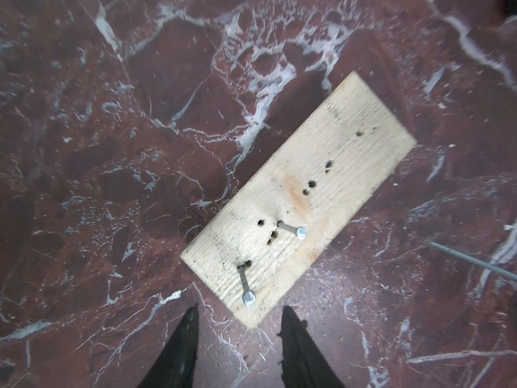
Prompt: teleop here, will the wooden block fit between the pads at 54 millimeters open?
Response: No.

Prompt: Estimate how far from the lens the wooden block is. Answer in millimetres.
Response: 182 millimeters.

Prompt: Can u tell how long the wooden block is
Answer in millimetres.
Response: 200 millimeters.

